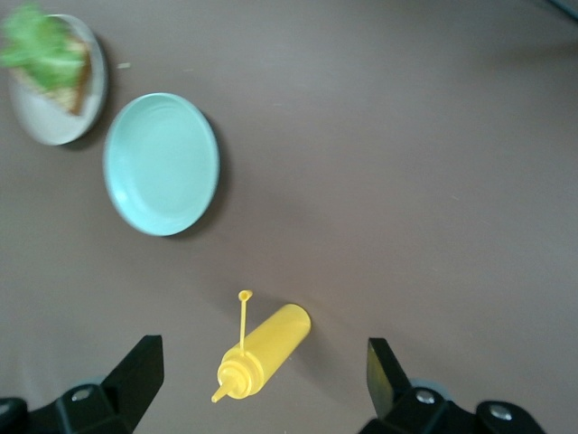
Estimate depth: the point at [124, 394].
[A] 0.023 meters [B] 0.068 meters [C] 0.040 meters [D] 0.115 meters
D
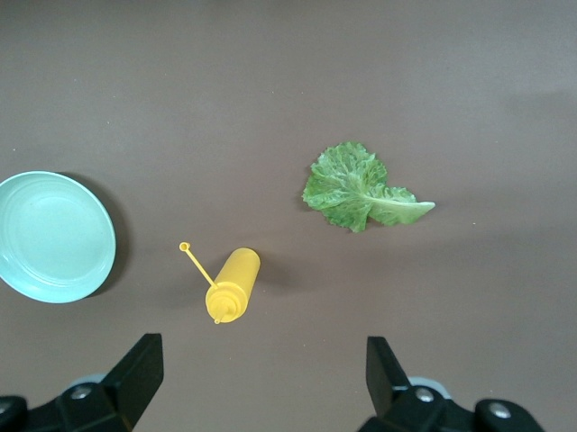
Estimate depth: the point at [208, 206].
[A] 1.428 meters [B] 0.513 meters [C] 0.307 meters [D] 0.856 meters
B
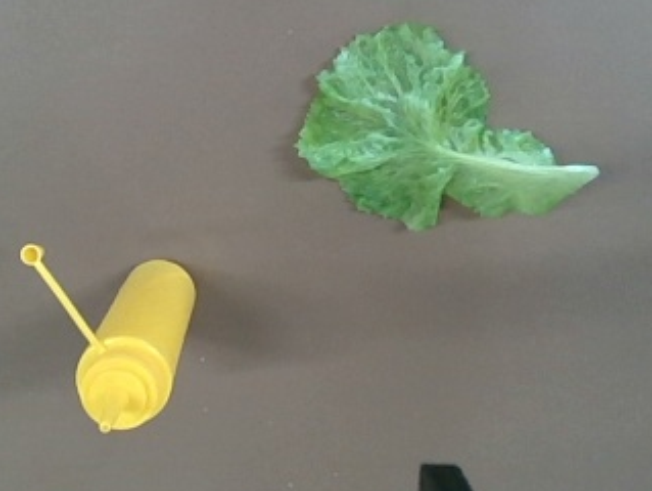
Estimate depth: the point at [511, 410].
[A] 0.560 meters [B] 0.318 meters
A
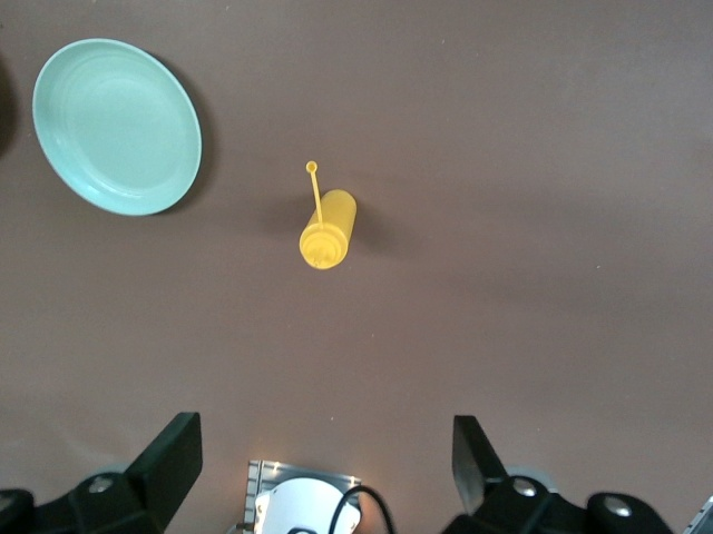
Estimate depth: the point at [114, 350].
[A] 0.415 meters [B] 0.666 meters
B
